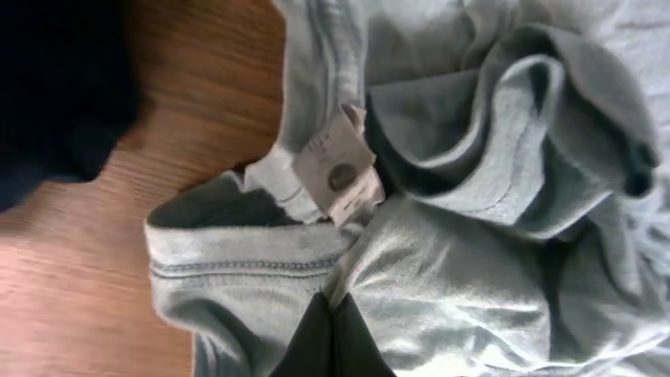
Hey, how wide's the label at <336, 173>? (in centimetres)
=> 2.3 cm
